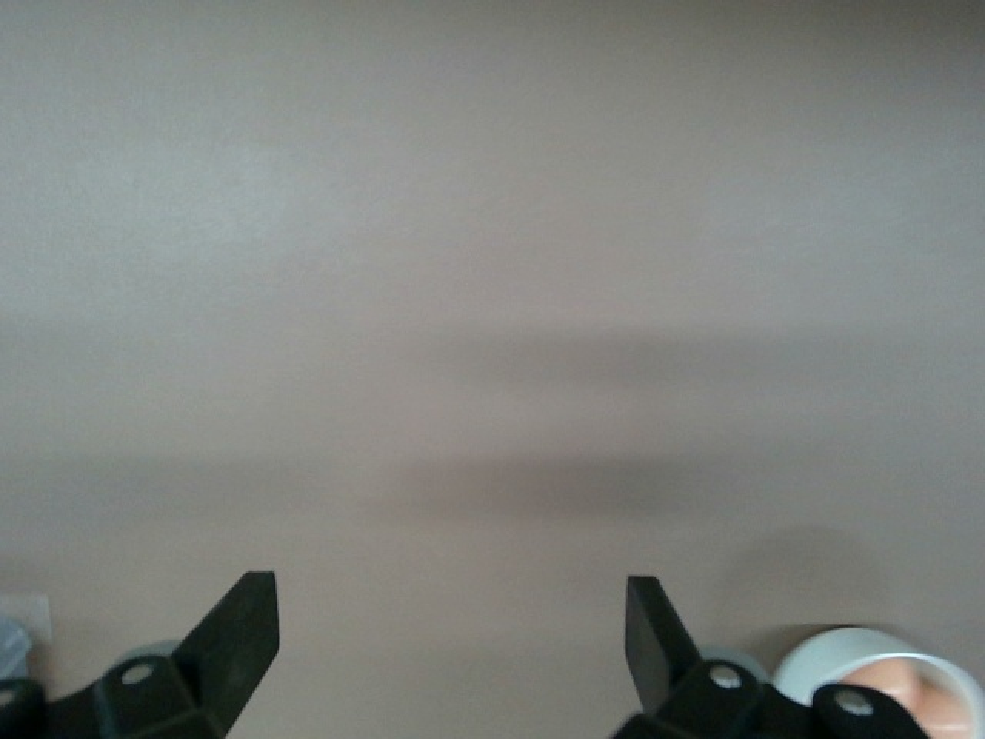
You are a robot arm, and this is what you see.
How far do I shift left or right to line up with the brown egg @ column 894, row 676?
Looks like 24.3 cm to the right.
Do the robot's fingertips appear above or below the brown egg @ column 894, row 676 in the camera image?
The robot's fingertips appear above the brown egg @ column 894, row 676 in the camera image.
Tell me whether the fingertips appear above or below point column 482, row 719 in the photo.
In the photo, the fingertips are above point column 482, row 719.
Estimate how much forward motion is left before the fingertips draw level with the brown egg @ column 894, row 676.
The brown egg @ column 894, row 676: 16.1 cm.
